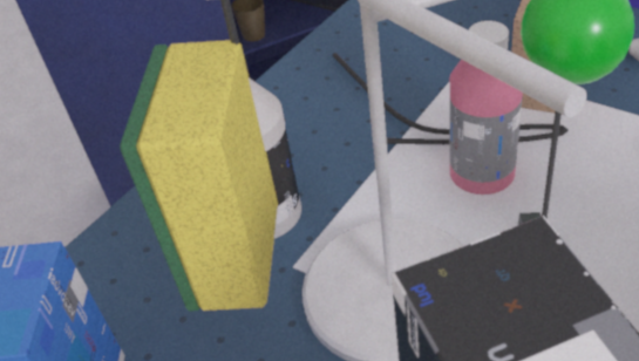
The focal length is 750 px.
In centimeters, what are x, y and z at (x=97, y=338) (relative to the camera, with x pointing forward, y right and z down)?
(52.2, -14.9, 10.7)

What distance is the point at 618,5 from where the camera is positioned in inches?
16.49

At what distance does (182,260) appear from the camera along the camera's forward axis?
1.109ft

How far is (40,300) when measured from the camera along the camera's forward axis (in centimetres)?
44.6

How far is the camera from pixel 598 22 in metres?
0.41

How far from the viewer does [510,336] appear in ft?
0.68

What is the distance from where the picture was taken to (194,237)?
1.067 ft

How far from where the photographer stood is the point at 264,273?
359mm

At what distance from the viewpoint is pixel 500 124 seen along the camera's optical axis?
0.59 m

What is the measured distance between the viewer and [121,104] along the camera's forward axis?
1544 mm
